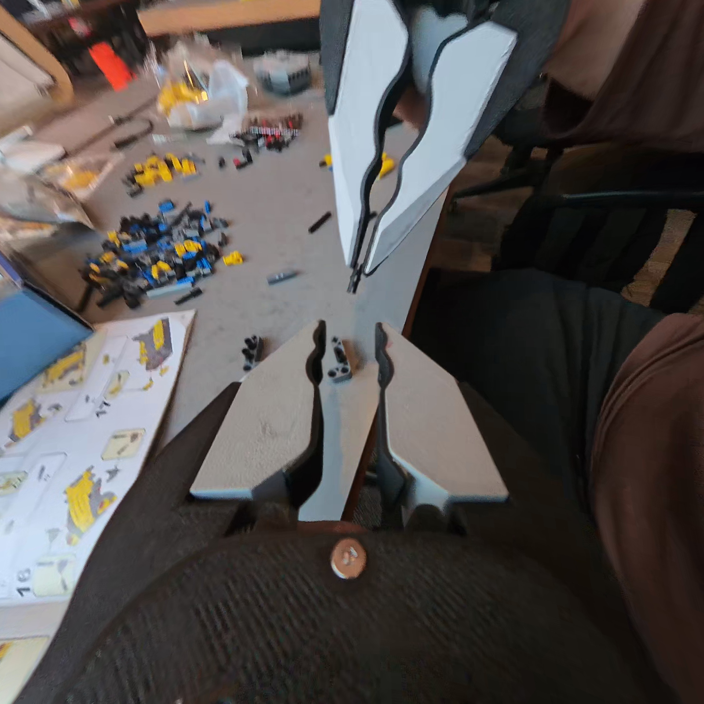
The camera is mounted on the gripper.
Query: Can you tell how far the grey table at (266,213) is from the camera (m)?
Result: approx. 0.305 m
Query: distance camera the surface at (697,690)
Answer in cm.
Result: approx. 14.2 cm
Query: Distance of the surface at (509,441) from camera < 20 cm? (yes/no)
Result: yes
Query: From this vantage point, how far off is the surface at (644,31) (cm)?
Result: approx. 16.6 cm
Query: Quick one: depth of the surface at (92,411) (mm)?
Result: approx. 197 mm
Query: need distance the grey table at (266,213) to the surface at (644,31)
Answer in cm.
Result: approx. 29.0 cm
